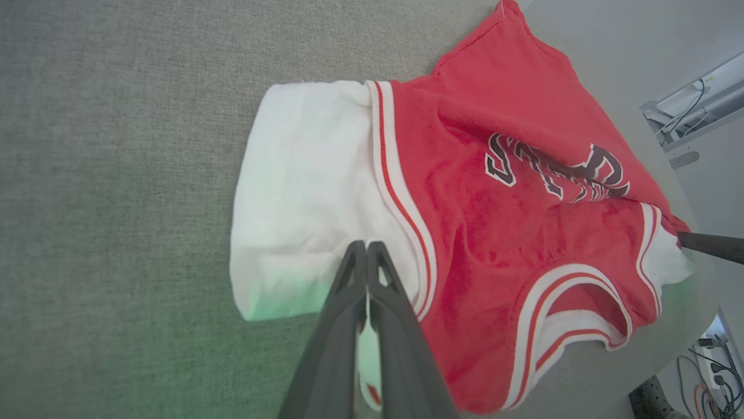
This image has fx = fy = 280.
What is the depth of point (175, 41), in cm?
14.0
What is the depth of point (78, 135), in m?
0.111
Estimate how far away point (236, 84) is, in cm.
14.3
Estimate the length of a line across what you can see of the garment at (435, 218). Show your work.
Physical size ≈ 18.4 cm
Edges: (358, 83), (531, 388)
Size in the image = √((531 − 358)² + (388 − 83)²) = 351 px
